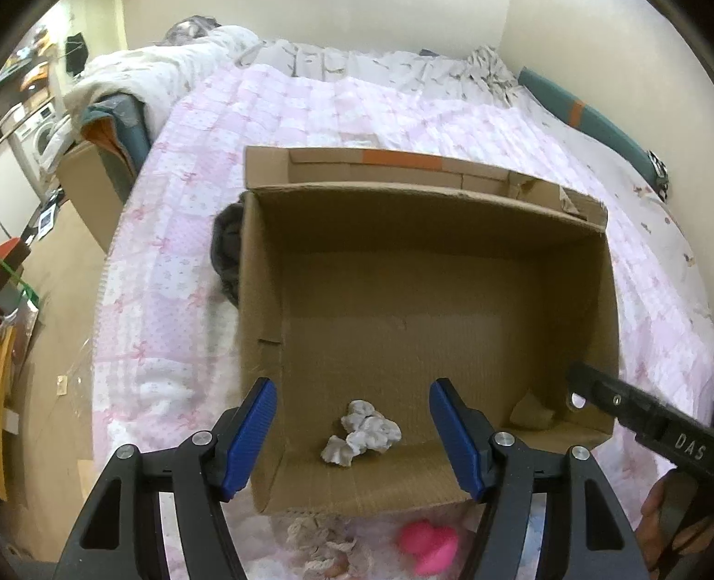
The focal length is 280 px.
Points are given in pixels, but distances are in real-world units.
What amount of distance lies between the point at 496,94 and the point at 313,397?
1.374 m

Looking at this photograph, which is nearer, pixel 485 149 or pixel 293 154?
pixel 293 154

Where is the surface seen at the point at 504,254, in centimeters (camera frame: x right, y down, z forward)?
(14.3, -3.6, 24.8)

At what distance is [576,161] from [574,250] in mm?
728

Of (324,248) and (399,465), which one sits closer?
(399,465)

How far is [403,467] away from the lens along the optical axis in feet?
0.569

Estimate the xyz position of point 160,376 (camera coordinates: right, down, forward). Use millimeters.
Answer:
(-179, 76, 204)

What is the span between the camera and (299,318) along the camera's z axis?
22.9 cm

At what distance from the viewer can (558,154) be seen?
22.72 inches

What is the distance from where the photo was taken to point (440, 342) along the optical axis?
236mm

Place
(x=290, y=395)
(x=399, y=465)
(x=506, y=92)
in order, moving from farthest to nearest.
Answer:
1. (x=506, y=92)
2. (x=290, y=395)
3. (x=399, y=465)

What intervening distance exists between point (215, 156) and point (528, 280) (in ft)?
1.487

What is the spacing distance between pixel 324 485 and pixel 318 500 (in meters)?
0.019

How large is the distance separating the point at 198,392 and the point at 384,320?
0.590ft

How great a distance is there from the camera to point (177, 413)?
190 mm

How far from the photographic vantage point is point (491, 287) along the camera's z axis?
252 mm

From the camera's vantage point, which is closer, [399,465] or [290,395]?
[399,465]

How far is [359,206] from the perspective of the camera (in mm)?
163

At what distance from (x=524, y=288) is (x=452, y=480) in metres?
0.200

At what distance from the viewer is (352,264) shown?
242mm

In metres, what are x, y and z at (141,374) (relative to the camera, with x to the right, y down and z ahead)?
(-0.200, 0.075, 0.198)

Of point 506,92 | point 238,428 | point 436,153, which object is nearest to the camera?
point 238,428

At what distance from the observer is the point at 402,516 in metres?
0.169
